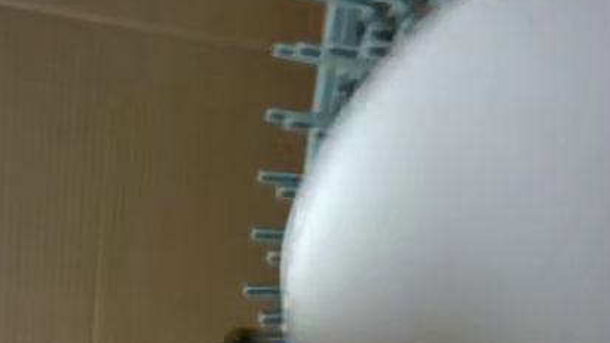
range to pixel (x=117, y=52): 45.9 cm
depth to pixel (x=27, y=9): 42.8 cm
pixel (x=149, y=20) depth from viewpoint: 46.3 cm
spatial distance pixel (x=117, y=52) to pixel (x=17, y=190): 15.7 cm
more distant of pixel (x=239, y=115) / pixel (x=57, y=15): Pixel (x=239, y=115)
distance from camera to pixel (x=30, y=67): 43.6 cm
